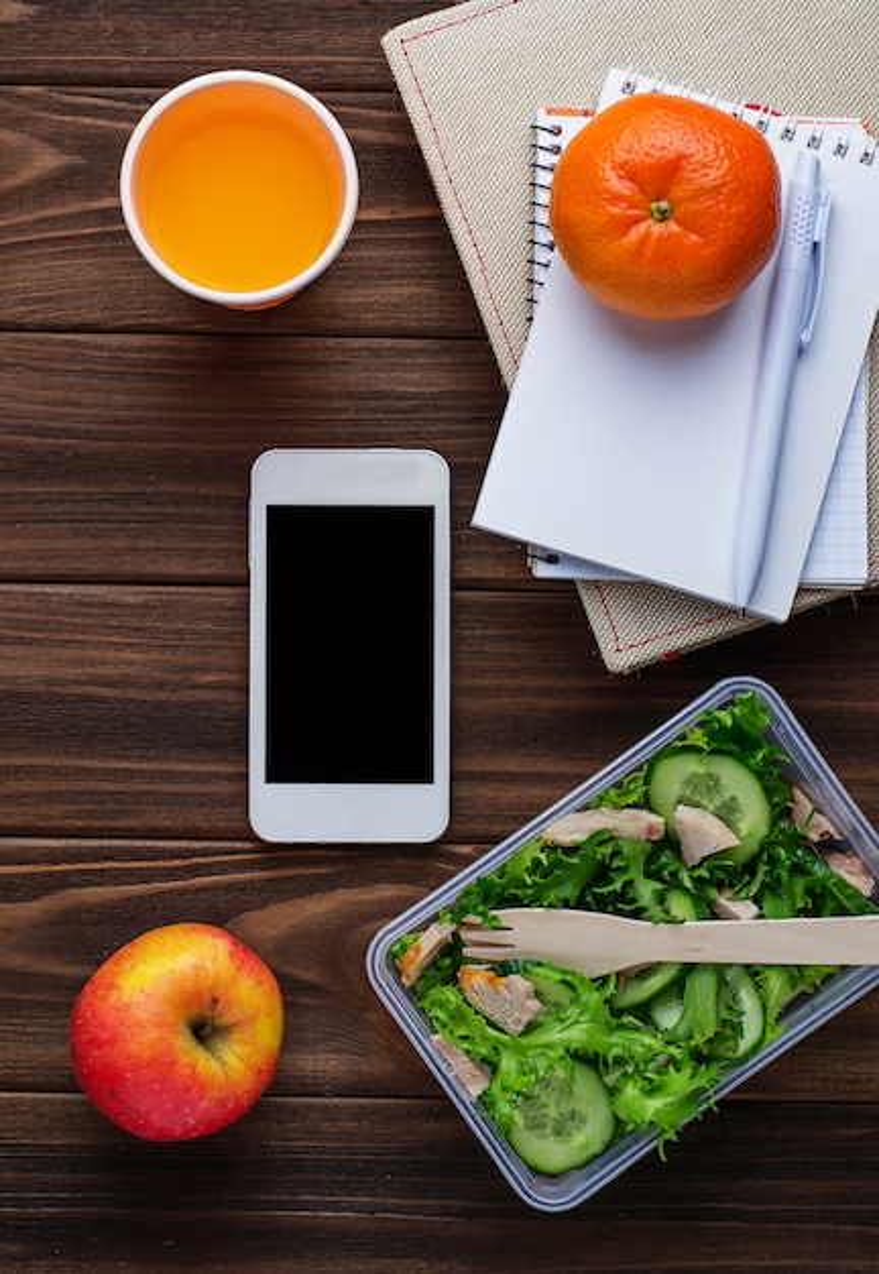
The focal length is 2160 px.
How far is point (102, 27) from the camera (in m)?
0.682
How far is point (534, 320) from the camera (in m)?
0.663
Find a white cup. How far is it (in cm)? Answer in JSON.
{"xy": [239, 188], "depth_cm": 64.8}
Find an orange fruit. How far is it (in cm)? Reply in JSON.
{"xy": [666, 206], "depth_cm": 61.0}
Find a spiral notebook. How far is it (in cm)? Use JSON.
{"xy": [849, 460], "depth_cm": 66.4}
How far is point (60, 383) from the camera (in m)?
0.686
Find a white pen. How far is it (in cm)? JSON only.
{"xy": [782, 363], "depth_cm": 65.2}
